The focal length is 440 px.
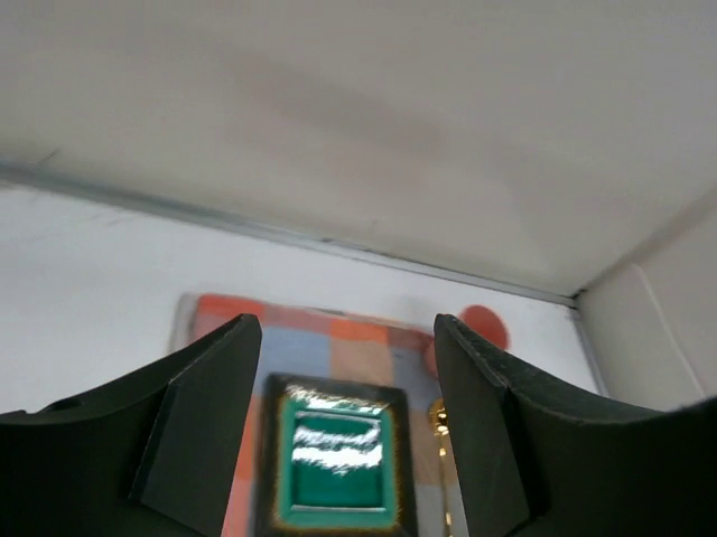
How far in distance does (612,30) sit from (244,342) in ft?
1.982

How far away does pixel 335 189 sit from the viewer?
2.290ft

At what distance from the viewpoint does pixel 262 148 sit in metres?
0.625

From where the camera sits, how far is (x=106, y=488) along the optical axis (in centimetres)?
6.2

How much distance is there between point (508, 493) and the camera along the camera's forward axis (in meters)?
0.075

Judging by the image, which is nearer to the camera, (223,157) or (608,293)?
(223,157)

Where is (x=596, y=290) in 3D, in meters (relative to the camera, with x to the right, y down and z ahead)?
(0.525, 0.035, 0.974)

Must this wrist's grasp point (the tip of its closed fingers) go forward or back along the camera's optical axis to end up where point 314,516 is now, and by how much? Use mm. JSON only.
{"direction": "forward", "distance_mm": 373}

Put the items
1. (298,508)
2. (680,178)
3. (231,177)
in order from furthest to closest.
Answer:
(680,178)
(231,177)
(298,508)

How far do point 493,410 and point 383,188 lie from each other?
0.641m

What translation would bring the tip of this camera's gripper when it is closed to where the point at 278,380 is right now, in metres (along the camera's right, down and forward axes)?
(-0.106, 0.127, 0.440)

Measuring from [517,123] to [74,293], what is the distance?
2.098ft

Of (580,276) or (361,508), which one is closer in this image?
(361,508)

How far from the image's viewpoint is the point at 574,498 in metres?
0.058

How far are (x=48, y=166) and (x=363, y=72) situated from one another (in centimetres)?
46.8

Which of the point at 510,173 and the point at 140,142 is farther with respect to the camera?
the point at 510,173

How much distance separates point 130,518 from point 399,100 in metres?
0.581

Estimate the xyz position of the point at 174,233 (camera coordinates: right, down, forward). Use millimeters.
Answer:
(-286, -63, 665)

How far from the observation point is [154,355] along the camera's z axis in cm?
55.1

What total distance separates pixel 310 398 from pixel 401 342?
0.606 ft

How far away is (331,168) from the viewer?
66.4cm

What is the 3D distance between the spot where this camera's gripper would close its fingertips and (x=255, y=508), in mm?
453

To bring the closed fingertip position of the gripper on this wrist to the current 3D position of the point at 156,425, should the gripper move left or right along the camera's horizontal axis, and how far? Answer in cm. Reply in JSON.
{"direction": "left", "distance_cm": 3.0}

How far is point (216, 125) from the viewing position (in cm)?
59.2

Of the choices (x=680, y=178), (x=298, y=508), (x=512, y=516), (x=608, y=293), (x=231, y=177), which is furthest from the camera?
(x=608, y=293)

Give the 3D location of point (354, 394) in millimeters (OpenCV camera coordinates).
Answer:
(-10, 171, 625)

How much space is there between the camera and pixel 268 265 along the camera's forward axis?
0.702 meters
